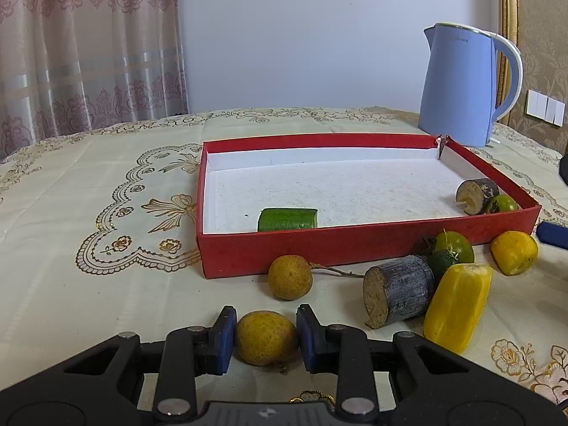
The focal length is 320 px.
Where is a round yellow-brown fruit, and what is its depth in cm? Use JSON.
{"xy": [268, 337], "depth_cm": 13.0}
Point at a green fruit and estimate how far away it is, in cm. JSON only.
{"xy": [452, 241], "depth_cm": 18.2}
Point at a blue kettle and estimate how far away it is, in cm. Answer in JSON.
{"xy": [458, 108], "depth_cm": 46.1}
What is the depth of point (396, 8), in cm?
84.7
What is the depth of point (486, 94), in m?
0.434
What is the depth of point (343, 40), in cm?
100.4
